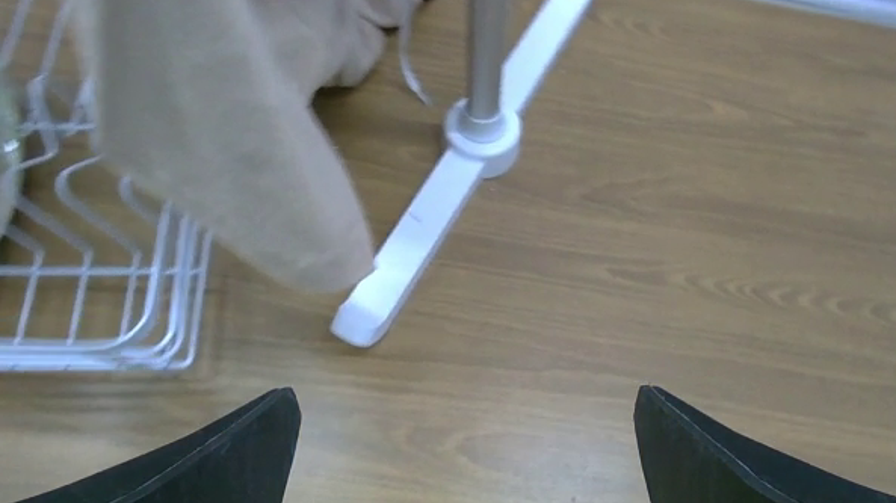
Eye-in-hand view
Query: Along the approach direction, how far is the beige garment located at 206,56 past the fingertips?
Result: 8.3 centimetres
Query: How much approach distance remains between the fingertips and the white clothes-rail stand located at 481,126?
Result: 29.3 centimetres
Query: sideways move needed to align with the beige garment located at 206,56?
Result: 7.2 centimetres left
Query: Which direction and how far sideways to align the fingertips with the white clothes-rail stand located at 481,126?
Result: 0.4 centimetres right
